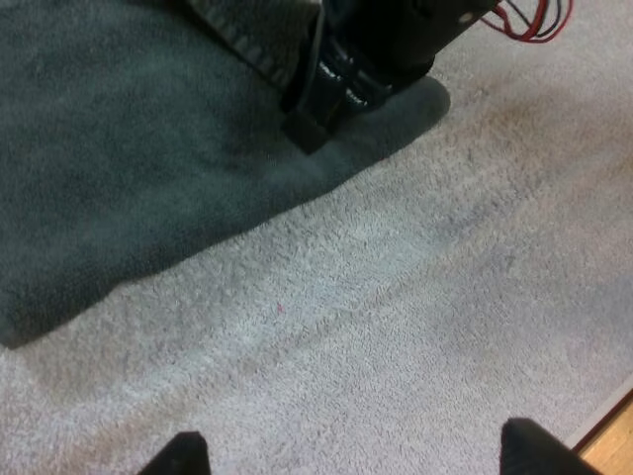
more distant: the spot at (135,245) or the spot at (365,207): spot at (365,207)
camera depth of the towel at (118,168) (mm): 311
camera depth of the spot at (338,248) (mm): 340
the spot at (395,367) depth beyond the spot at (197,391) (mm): 44
